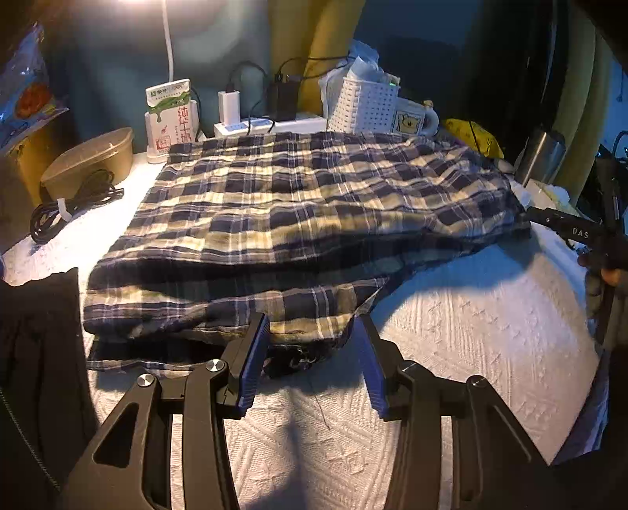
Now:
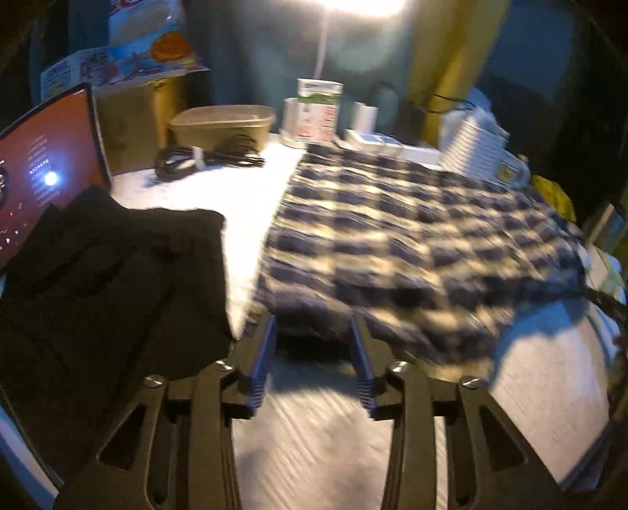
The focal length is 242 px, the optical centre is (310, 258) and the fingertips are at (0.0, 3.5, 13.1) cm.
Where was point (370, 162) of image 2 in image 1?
[231, 145]
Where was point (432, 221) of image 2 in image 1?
[293, 190]
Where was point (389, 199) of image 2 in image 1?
[242, 175]
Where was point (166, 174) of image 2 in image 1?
[41, 236]
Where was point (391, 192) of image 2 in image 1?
[249, 167]
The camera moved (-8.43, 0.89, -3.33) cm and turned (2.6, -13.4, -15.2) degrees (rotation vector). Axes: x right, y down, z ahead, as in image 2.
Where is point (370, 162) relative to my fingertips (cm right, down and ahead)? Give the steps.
Same point in image 1: (231, 145)
Lens distortion: too large to triangulate
Depth by eye ≈ 31.8 cm
Right of the camera ≈ 8.5 cm
Down from the camera ≈ -13.7 cm
Offset = (right, down, depth) - fingertips = (8.5, -13.7, 31.8) - (0.0, 3.5, 13.1) = (8.5, -17.2, 18.7) cm
If I closed now, would that point be between the fingertips? no
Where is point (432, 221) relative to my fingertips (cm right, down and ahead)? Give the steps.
Same point in image 1: (293, 190)
Lens distortion: too large to triangulate
Depth by eye ≈ 23.4 cm
Right of the camera ≈ 13.0 cm
Down from the camera ≈ -3.9 cm
Offset = (right, down, depth) - fingertips = (13.0, -3.9, 23.4) - (0.0, 3.5, 13.1) = (13.0, -7.4, 10.3) cm
If I closed now, would that point be between the fingertips? no
